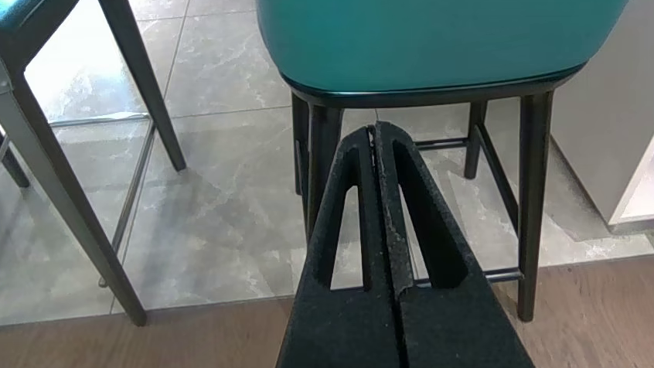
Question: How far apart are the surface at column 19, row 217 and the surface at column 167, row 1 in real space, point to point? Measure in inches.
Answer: 40.8 inches

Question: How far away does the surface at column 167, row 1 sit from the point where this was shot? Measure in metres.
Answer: 1.837 metres

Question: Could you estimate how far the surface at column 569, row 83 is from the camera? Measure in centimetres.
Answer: 98.8 centimetres

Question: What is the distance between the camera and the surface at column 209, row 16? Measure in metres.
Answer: 1.745 metres

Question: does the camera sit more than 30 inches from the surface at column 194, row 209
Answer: Yep

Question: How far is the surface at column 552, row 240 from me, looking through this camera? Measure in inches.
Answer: 40.0 inches

